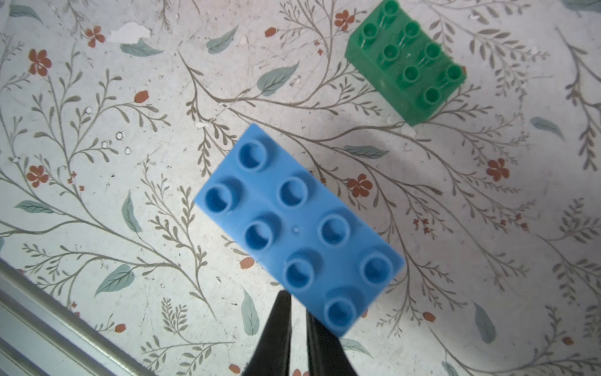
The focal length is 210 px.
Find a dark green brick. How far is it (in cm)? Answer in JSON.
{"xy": [407, 61], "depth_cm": 12.1}
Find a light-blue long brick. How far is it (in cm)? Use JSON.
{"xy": [299, 227], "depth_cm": 6.5}
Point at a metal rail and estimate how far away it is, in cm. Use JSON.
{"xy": [64, 319], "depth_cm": 15.6}
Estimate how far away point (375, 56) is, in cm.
12.3
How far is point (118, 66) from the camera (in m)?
0.15
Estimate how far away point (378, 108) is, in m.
0.14
